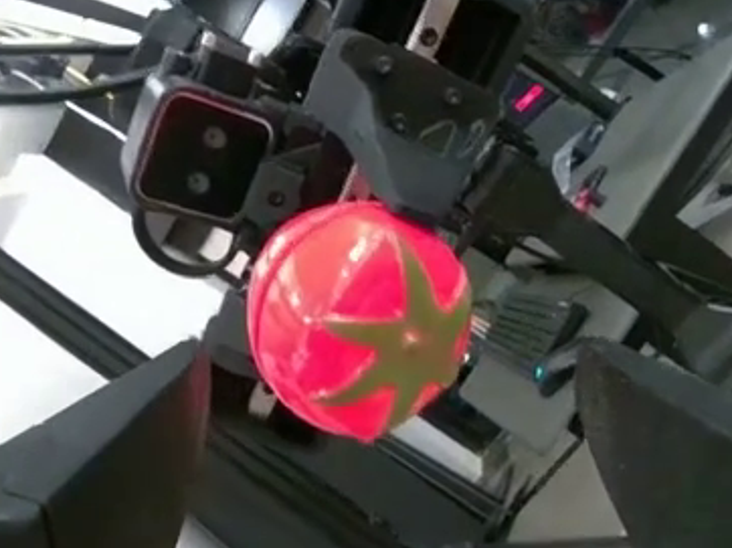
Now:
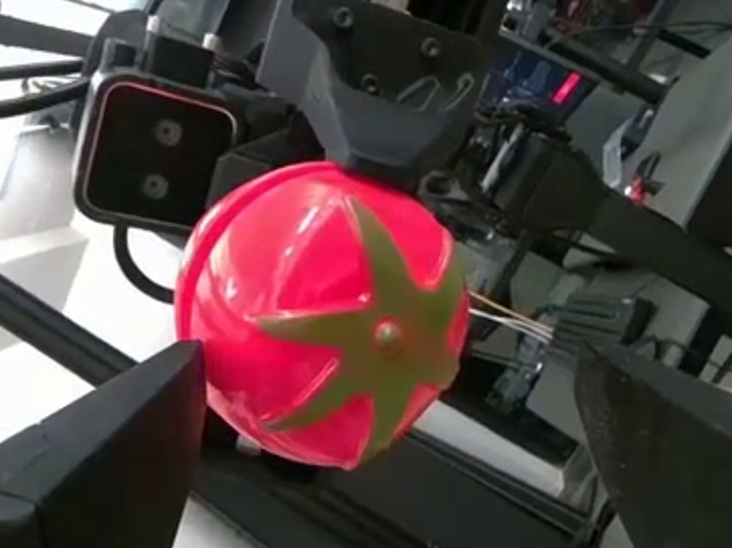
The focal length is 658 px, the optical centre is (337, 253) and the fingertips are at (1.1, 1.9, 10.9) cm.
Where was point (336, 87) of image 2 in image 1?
[379, 132]
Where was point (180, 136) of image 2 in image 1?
[225, 141]
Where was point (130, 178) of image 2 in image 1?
[178, 175]
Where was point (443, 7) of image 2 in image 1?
[462, 56]
